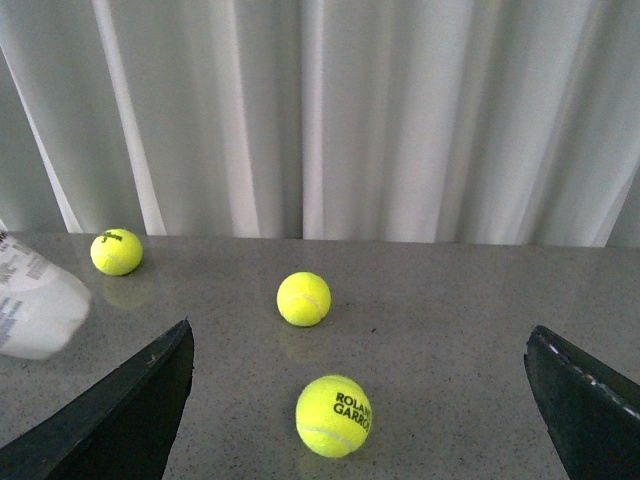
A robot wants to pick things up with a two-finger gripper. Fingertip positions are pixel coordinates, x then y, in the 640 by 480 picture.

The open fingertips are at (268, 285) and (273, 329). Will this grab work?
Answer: No

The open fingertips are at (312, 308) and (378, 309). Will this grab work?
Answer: No

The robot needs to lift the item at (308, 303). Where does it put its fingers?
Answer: [[274, 293], [332, 309]]

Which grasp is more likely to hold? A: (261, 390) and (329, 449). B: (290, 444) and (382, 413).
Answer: B

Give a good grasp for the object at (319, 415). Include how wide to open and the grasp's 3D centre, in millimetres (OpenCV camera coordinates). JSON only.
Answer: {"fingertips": [[284, 414], [383, 423]], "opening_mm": 87, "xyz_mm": [12, 152, 347]}

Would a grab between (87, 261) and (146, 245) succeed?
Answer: Yes

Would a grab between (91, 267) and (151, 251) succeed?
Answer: No

